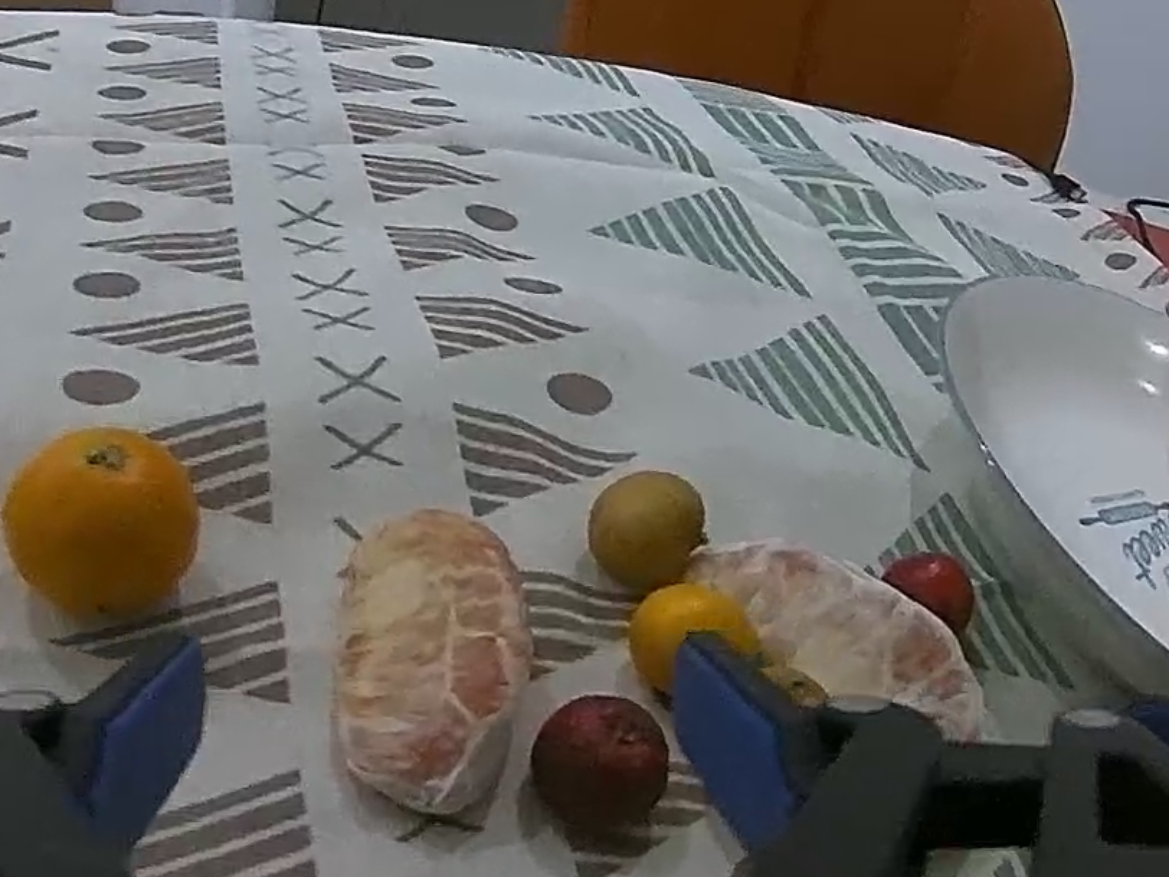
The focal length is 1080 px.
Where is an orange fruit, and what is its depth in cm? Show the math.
Position in the image: (98, 517)
Opposite edges: (99, 428), (99, 614)
Apparent size = 614 - 428 = 186 px
Actual size ~ 3.6 cm
Depth = focal length * actual size / apparent size = 1080 * 3.6 / 186 = 20.9 cm
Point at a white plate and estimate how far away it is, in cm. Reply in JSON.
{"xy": [1099, 414], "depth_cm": 33.0}
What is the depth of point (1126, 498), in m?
0.301
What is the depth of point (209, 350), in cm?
27.0
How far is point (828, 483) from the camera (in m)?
0.280
